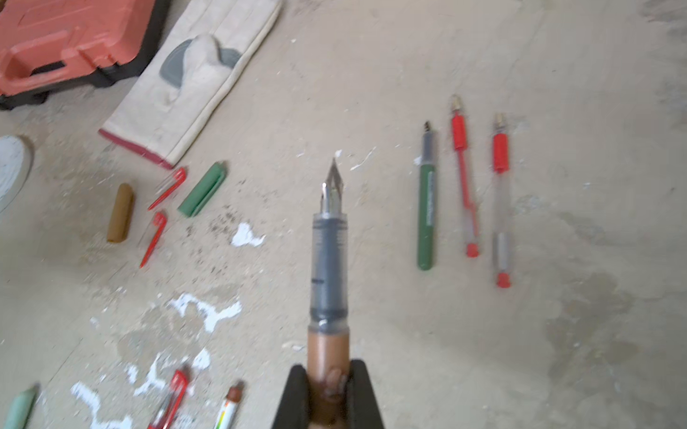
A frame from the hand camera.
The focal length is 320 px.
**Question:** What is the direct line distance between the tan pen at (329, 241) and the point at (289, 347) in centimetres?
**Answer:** about 17.4 cm

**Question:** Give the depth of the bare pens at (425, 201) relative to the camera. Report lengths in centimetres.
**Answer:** about 25.2 cm

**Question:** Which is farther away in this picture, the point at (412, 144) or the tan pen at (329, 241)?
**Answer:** the point at (412, 144)

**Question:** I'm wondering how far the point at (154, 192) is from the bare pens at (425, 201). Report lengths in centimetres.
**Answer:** about 26.9 cm

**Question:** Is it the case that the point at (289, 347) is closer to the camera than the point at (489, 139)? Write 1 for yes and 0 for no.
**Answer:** 1

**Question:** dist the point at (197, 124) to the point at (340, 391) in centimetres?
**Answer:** about 32.1 cm

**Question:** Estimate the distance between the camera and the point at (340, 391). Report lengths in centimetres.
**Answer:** about 8.2 cm

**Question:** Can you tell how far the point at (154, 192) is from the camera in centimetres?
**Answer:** about 31.6 cm

